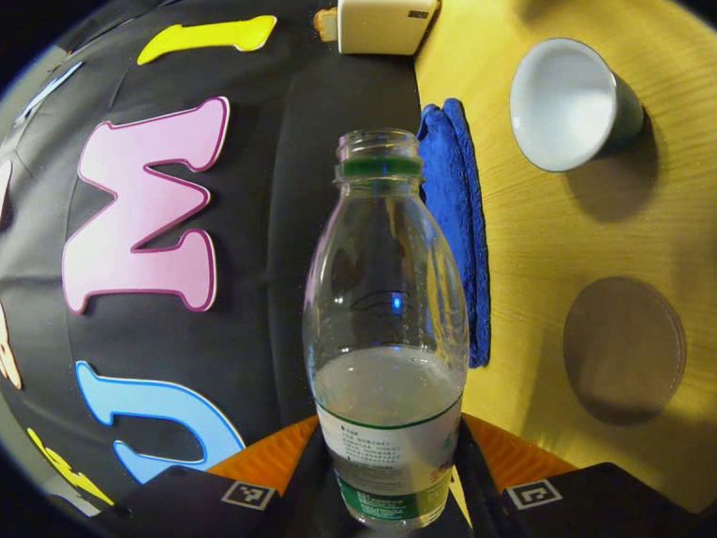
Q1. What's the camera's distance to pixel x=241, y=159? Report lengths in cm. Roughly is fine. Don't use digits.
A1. Thirty-nine centimetres.

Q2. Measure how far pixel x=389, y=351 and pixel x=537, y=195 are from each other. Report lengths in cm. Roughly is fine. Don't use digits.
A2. Seventeen centimetres.

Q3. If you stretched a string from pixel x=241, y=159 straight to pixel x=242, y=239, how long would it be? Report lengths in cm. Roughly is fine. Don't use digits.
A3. Thirteen centimetres.

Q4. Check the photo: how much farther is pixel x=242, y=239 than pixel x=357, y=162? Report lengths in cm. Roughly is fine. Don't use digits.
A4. Thirty centimetres.

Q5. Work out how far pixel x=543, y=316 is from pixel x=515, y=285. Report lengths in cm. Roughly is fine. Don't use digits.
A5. Four centimetres.

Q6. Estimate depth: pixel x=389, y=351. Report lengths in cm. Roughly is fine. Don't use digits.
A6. Nine centimetres.

